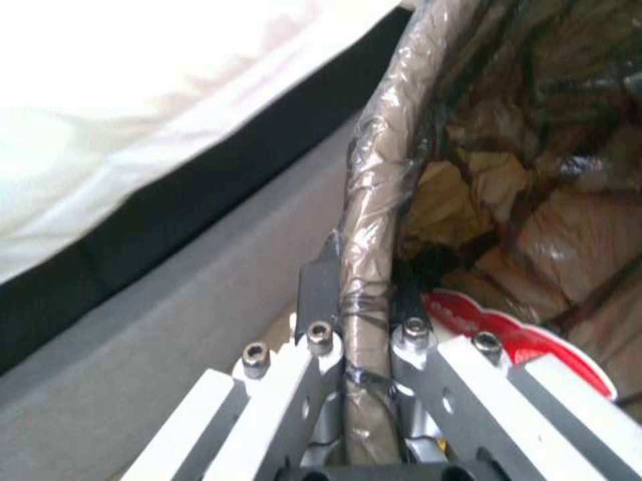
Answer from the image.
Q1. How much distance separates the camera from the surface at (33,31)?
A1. 19.8 centimetres

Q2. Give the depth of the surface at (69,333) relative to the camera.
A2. 35.1 centimetres

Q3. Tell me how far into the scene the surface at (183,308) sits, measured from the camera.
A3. 43.2 centimetres

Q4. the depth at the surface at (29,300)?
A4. 30.3 centimetres

